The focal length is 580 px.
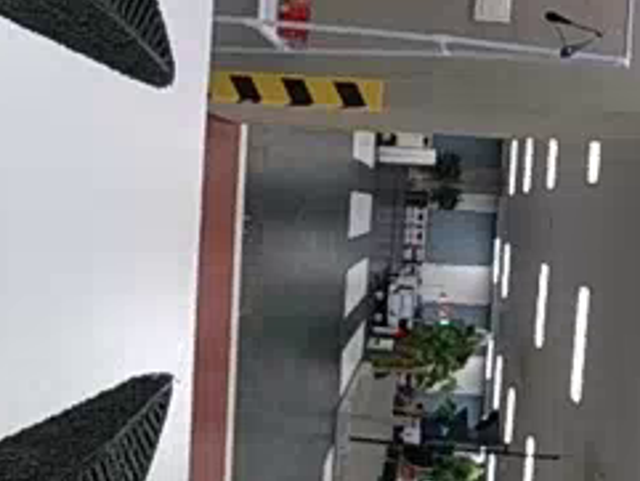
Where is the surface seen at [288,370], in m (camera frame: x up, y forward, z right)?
(-0.949, 4.292, -0.215)

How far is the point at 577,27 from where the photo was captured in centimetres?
180.4

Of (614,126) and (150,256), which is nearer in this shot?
(150,256)

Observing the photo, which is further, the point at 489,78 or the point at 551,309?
the point at 551,309

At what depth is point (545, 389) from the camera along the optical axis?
24.029 ft

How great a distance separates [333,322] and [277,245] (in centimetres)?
232.6

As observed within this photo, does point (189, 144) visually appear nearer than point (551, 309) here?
Yes

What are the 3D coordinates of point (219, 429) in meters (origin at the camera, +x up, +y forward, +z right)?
(-0.931, 2.949, -0.484)

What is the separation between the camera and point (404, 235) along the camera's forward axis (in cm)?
955.7

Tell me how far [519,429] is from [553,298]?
2252 millimetres

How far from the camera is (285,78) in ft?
6.711

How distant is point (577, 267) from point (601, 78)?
16.352ft

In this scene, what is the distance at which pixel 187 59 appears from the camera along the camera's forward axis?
19.68 inches

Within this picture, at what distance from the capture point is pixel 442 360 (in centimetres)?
864.7

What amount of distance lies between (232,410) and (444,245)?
23.109ft

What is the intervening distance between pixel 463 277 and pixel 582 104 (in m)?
7.973

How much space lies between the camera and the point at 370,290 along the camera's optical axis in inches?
344.47

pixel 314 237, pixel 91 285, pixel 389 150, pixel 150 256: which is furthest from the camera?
pixel 389 150

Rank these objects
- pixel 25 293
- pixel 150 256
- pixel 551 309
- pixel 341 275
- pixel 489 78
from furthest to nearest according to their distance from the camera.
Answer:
pixel 551 309, pixel 341 275, pixel 489 78, pixel 150 256, pixel 25 293

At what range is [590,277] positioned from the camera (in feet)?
18.904

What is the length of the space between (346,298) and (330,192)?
1.729 metres

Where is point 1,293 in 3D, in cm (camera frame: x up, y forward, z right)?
(-2.7, 32.4, -16.3)

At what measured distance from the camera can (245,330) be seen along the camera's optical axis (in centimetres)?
331.3
